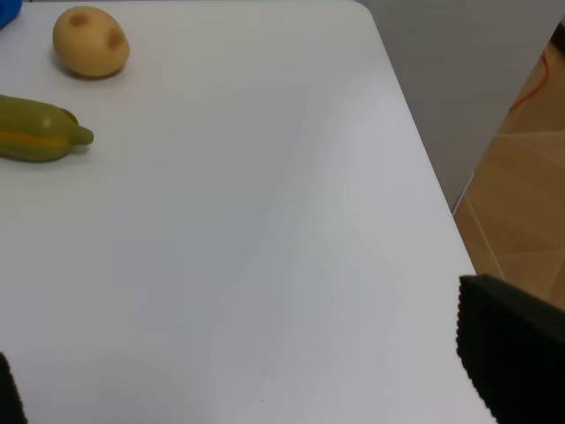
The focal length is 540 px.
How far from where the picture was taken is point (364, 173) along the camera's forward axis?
450 mm

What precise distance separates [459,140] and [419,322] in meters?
0.646

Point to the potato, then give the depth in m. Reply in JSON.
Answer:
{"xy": [90, 41], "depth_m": 0.476}

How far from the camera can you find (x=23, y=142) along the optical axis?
426 millimetres

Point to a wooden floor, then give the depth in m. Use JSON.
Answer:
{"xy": [520, 195], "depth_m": 1.481}

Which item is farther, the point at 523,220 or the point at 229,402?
the point at 523,220

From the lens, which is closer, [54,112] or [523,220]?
[54,112]

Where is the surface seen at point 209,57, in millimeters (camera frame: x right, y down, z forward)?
(-75, -155, 540)

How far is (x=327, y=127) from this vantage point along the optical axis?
48.4cm

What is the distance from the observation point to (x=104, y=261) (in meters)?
0.379

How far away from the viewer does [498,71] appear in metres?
0.804

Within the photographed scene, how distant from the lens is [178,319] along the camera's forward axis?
354 mm

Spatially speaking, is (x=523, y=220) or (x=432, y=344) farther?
(x=523, y=220)

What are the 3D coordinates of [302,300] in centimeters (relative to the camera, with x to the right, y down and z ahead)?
(1.2, 6.0, 36.8)

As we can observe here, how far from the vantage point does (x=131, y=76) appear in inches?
20.20

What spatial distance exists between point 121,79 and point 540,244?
3.972 feet

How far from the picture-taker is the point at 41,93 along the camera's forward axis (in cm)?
49.2

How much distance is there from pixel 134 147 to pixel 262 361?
0.719 ft

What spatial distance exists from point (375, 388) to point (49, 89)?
1.265 ft
